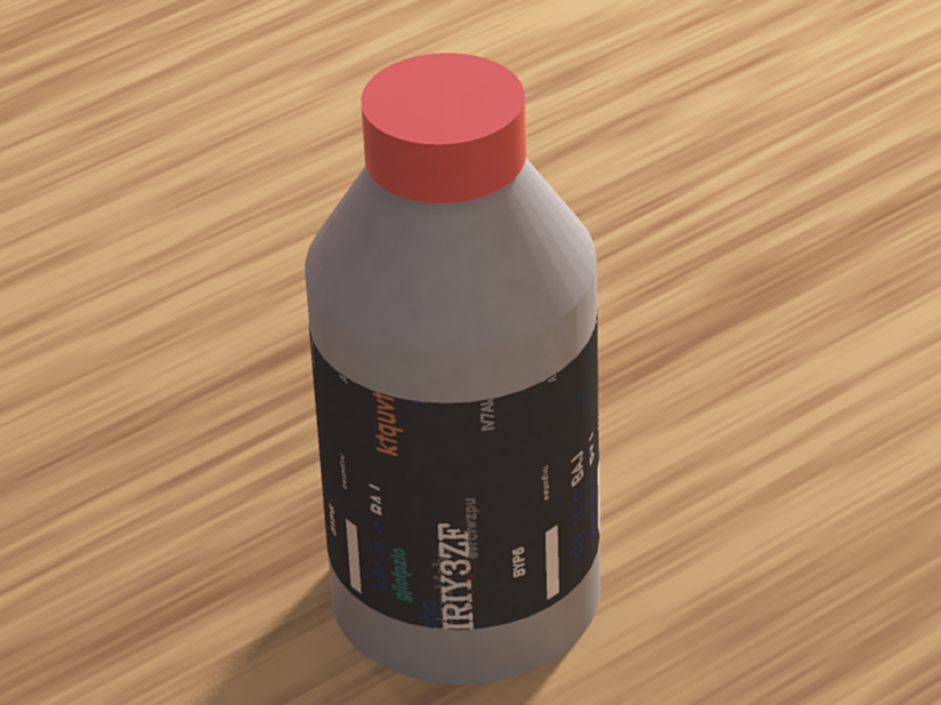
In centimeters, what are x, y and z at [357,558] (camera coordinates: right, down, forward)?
(-2.2, 4.1, 62.4)

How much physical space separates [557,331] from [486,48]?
0.785 ft

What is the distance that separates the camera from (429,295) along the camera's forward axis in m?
0.580

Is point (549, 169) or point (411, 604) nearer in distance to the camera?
point (411, 604)

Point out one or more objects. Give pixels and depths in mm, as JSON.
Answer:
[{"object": "bottle", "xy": [456, 385], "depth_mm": 586}]

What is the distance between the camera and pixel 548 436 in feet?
1.974

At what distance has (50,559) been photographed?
2.188 ft

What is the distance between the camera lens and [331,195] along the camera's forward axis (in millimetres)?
767

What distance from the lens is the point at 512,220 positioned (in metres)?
0.582

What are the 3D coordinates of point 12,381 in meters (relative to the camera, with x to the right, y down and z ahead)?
(-0.103, 0.007, 0.715)

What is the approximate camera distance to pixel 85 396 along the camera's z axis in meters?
0.710

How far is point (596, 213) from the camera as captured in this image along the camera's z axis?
2.485 feet

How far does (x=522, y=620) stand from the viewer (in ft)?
2.055

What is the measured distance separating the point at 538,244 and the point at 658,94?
218 mm

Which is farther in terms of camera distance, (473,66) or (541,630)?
(541,630)

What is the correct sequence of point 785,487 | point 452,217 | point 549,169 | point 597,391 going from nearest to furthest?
point 452,217, point 597,391, point 785,487, point 549,169

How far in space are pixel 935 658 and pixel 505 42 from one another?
0.807 feet

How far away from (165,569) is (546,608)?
8.7 centimetres
